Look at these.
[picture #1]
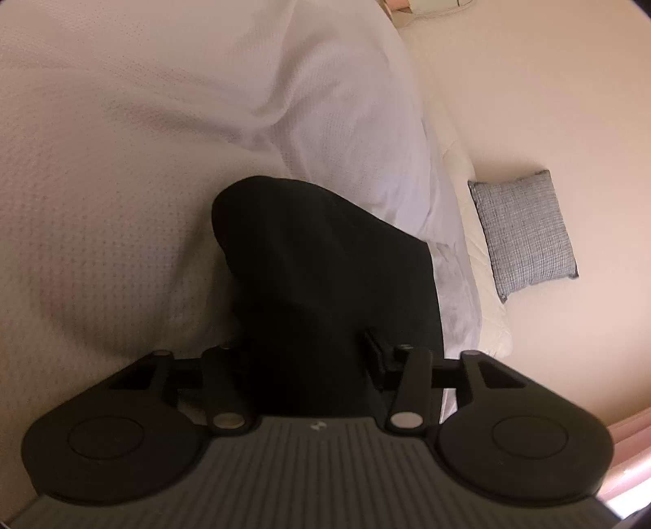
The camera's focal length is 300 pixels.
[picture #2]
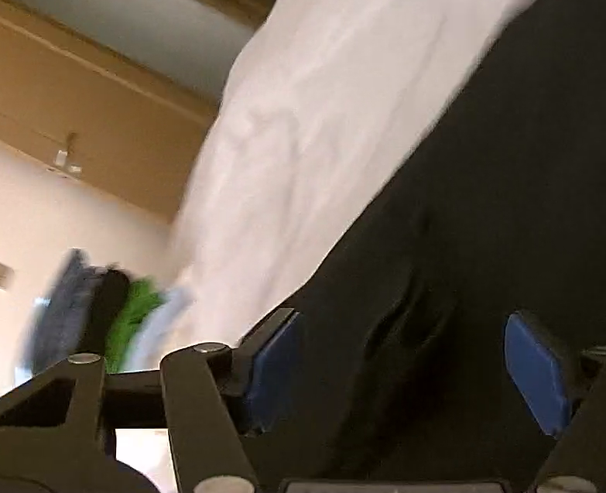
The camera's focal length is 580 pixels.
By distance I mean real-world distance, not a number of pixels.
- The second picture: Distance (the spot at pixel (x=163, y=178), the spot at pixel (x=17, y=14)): 118 centimeters
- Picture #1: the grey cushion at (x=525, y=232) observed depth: 90 centimeters
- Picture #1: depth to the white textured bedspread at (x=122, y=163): 9 centimeters
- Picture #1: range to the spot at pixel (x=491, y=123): 110 centimeters
